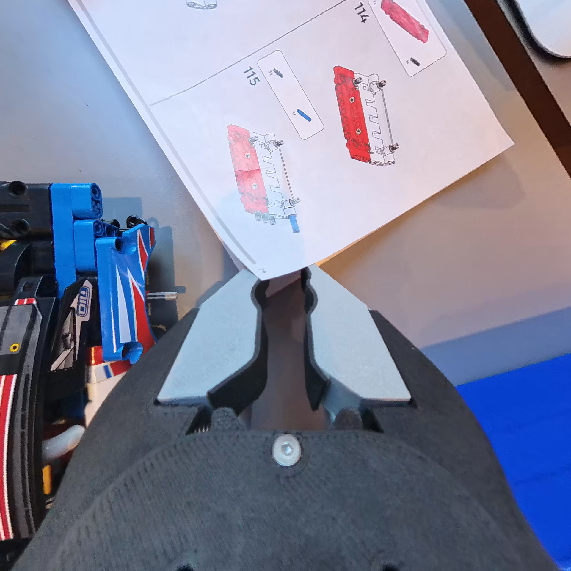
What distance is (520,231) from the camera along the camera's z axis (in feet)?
0.545

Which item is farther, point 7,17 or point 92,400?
point 7,17

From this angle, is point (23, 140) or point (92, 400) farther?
point (23, 140)

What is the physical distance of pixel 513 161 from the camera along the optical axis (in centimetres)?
16.5

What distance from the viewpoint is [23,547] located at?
8.5 centimetres

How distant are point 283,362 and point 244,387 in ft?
0.299

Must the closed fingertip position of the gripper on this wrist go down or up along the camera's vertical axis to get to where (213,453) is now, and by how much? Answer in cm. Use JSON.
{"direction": "down", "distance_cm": 4.8}

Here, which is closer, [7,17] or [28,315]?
[28,315]

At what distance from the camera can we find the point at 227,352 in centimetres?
7.6

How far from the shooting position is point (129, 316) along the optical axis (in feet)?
0.354

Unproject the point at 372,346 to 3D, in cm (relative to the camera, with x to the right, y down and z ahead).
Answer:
(2.9, 2.0, 7.9)

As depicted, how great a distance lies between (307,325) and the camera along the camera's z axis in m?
0.093

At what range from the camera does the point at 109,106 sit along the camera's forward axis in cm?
14.7

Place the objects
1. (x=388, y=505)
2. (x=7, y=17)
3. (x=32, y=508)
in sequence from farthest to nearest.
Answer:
(x=7, y=17) → (x=32, y=508) → (x=388, y=505)

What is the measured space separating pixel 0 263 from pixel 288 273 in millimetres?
125

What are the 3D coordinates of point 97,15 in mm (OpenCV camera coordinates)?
(-111, -160, 142)

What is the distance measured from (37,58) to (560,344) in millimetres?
387

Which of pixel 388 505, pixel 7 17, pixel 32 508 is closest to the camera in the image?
pixel 388 505

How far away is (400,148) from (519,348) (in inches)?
6.31

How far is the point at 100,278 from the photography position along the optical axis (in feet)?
0.341

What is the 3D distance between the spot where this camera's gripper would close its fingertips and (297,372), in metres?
0.072

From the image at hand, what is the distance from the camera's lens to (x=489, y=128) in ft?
0.513

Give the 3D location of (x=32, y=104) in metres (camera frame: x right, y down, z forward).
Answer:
(-0.152, -0.109, 0.144)

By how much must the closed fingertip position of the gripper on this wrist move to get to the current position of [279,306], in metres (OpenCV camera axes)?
(-0.003, 0.028, 0.004)

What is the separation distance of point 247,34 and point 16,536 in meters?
0.259

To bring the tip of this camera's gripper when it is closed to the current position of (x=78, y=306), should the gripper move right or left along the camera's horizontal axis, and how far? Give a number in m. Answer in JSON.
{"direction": "left", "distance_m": 0.082}

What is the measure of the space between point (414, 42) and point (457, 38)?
0.110ft
